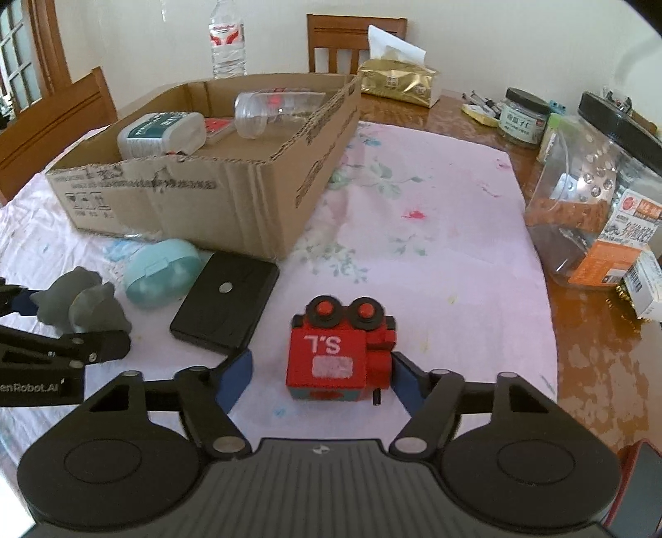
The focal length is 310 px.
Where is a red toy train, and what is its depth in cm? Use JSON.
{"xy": [341, 348], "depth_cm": 13.6}
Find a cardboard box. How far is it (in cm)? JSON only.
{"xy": [247, 197], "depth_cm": 16.1}
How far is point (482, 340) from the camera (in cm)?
16.6
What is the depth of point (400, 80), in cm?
40.3
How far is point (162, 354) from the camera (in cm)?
16.5
